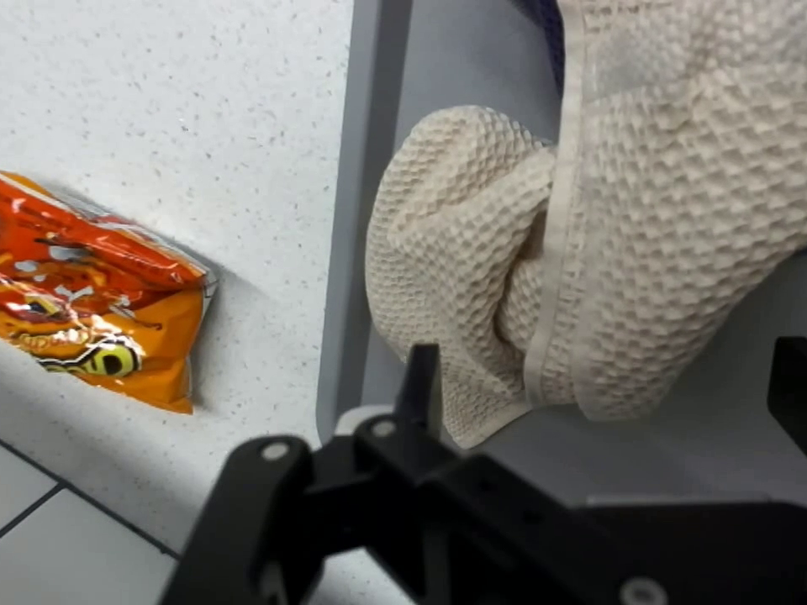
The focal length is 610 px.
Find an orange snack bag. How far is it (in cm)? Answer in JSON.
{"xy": [98, 293], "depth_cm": 31.1}
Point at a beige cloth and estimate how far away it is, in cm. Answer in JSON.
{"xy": [678, 193], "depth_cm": 14.6}
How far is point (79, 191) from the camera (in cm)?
33.5
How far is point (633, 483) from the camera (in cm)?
33.4
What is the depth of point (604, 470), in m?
0.33
